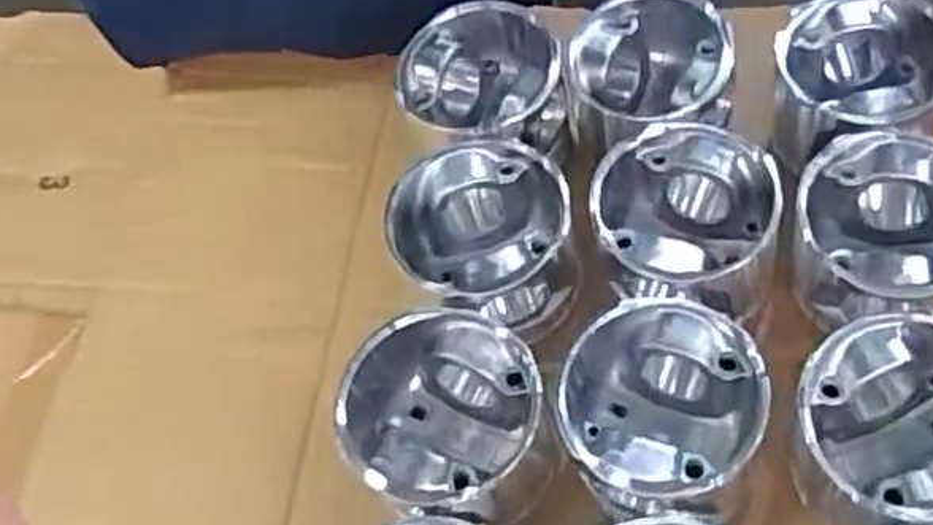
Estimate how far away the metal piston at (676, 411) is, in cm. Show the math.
Edge pixels: (659, 299), (659, 514)
Physical span ≈ 10.2 cm
Apparent span = 514 − 299 = 215 px
Focal length ≈ 960 px
Depth = focal length × physical span ÷ apparent span = 960 × 10.2 ÷ 215 = 45.5 cm
